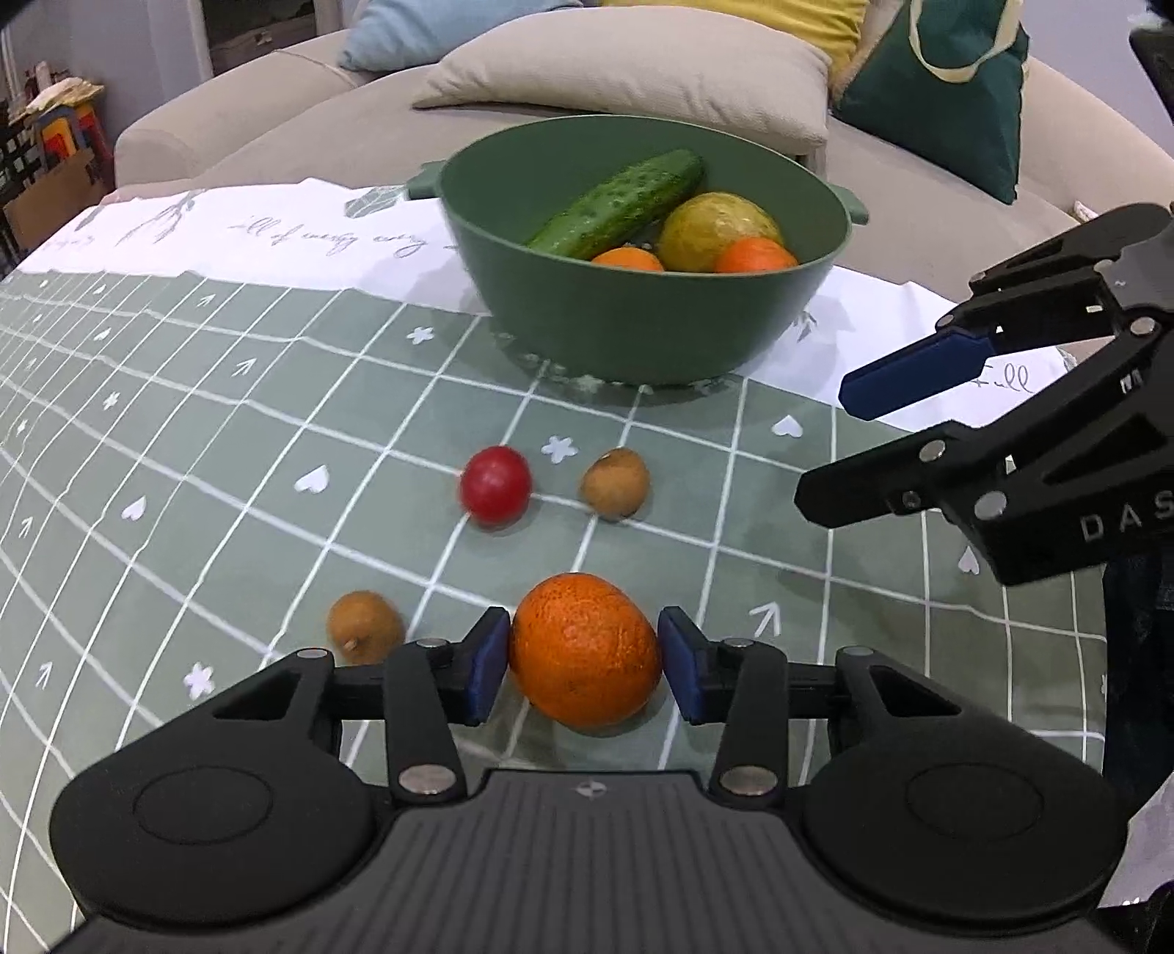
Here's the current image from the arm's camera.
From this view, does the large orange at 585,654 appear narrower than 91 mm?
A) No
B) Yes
B) Yes
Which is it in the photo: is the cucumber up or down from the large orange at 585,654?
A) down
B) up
B) up
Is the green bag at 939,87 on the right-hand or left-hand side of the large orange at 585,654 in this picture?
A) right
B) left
A) right
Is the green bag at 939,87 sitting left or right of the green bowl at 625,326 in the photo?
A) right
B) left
A) right
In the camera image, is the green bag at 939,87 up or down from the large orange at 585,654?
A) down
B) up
B) up
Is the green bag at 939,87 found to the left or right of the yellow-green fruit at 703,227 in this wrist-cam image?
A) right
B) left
A) right
